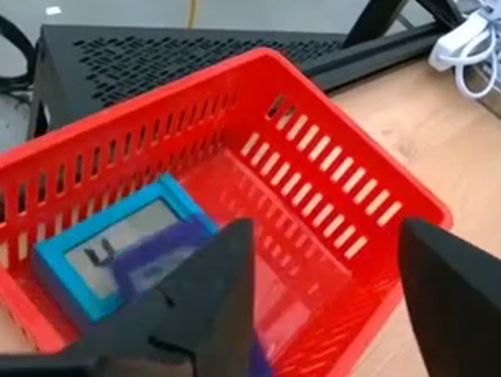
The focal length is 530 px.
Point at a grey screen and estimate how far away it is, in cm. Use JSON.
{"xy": [121, 246], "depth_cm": 19.6}
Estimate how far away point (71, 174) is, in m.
0.179
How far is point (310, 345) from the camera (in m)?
0.196
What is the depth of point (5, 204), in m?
0.162
